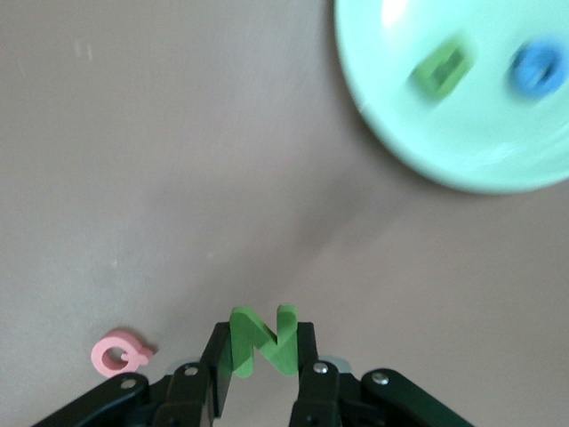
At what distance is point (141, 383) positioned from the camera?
108 millimetres

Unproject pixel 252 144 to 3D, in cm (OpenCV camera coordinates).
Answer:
(-2.1, -4.4, 21.4)

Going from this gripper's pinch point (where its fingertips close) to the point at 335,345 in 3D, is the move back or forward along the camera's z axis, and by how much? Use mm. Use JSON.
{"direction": "forward", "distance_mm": 82}

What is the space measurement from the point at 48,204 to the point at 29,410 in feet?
0.515

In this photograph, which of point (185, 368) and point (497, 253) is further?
point (497, 253)

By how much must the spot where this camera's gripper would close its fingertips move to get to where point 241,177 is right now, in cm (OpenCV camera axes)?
(-1.8, -8.3, 5.4)

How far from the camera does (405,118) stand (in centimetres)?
20.1

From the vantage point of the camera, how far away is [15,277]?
0.745 feet

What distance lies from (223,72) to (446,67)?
13.1 centimetres

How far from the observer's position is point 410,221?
22.7cm

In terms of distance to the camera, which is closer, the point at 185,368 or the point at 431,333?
the point at 185,368

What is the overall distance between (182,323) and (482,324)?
0.213 meters

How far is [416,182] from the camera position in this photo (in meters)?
0.221

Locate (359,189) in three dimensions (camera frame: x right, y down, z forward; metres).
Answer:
(0.047, -0.016, 0.221)

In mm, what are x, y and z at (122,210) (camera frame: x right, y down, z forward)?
(-105, -3, 220)

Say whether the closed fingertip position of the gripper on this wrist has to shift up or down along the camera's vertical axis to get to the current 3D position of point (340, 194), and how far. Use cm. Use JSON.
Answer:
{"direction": "up", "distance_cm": 7.3}

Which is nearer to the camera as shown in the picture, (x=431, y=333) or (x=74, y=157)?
(x=74, y=157)

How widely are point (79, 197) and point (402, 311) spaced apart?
22.9 centimetres

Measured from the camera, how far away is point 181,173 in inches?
8.51

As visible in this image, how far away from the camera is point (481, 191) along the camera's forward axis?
0.734 feet

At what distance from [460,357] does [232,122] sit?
231 mm

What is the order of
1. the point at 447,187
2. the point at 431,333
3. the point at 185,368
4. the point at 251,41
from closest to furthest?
the point at 185,368, the point at 251,41, the point at 447,187, the point at 431,333

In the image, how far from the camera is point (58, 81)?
20.2 cm

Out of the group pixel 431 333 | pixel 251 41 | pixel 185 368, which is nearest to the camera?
pixel 185 368

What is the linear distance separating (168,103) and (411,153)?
14.5cm

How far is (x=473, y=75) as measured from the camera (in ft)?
0.672

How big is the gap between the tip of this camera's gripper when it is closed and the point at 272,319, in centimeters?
7.7
